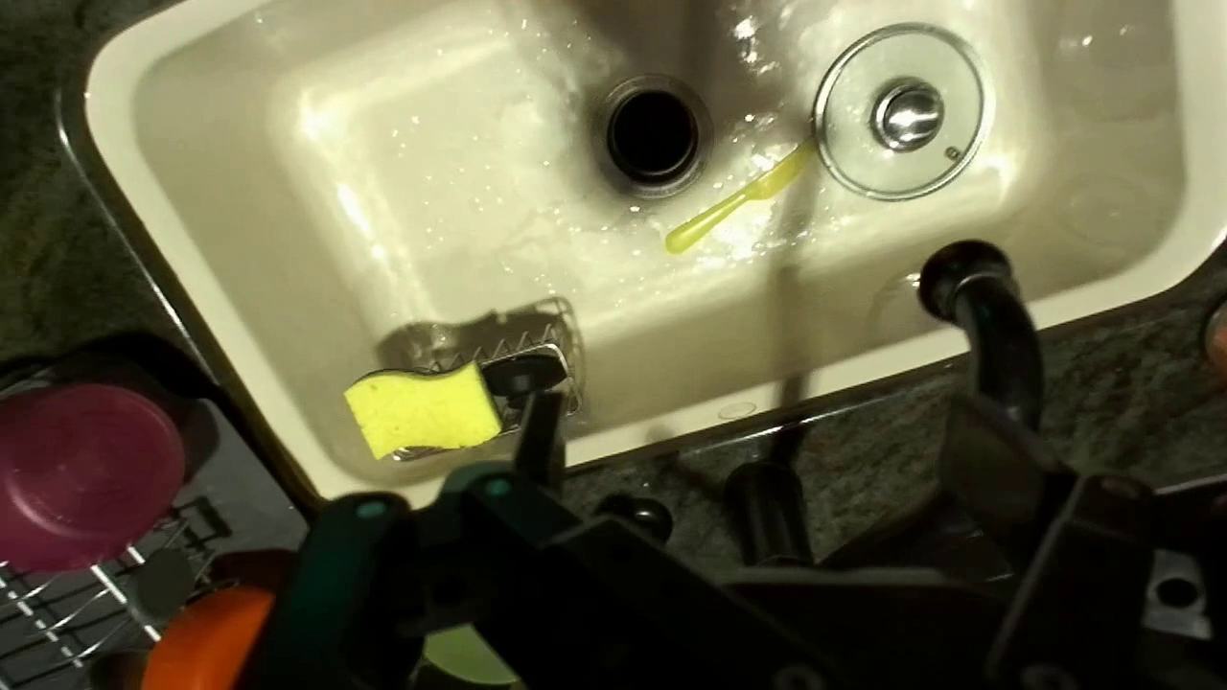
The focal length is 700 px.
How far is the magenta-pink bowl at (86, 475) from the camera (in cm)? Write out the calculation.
Physical size: about 10.9 cm
Edges: (93, 383), (93, 564)
Size in the image = 564 - 383 = 181 px
Distance = focal length * physical size / size in the image = 700 * 10.9 / 181 = 42.2 cm
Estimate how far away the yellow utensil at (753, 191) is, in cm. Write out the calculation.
Physical size: about 15.4 cm
Edges: (668, 250), (804, 157)
Size in the image = sqrt((804 - 668)^2 + (250 - 157)^2) = 165 px
Distance = focal length * physical size / size in the image = 700 * 15.4 / 165 = 65.3 cm
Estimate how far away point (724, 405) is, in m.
0.554
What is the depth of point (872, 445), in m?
0.526
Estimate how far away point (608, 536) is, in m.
0.096
